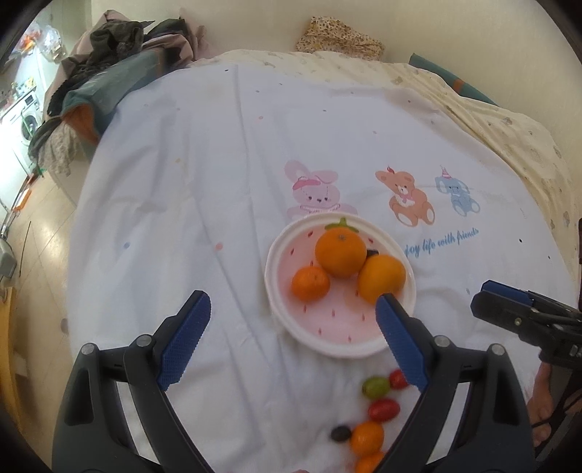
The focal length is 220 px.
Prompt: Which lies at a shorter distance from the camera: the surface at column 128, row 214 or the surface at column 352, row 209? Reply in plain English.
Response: Closer: the surface at column 128, row 214

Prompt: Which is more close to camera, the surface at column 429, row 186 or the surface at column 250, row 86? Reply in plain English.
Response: The surface at column 429, row 186 is closest.

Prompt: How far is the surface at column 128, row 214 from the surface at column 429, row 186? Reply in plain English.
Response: Close to 54.7 centimeters.

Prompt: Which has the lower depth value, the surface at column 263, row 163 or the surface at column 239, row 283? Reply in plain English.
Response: The surface at column 239, row 283.

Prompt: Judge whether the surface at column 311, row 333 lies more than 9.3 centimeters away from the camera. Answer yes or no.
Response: Yes.

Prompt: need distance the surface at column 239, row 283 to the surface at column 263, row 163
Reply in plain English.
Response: The distance is about 21.0 centimeters.

